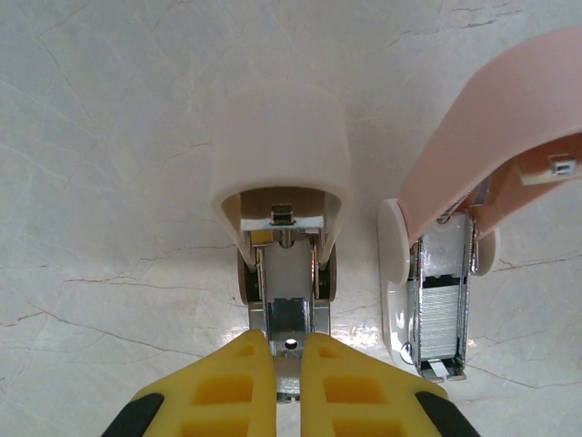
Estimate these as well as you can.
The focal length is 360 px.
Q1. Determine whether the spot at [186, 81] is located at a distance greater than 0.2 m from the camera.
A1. no

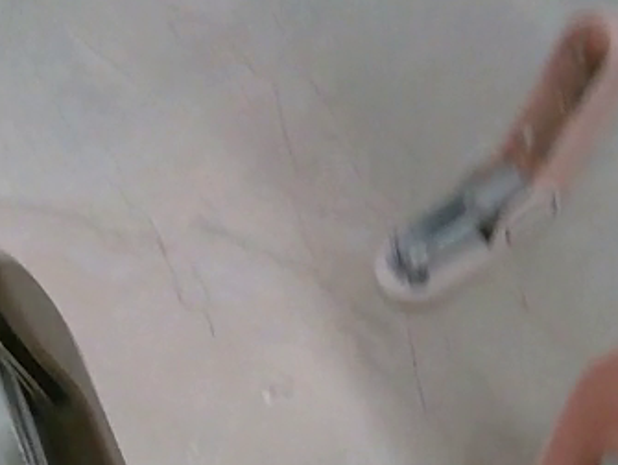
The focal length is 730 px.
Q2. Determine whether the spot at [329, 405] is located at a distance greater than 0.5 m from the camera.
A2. no

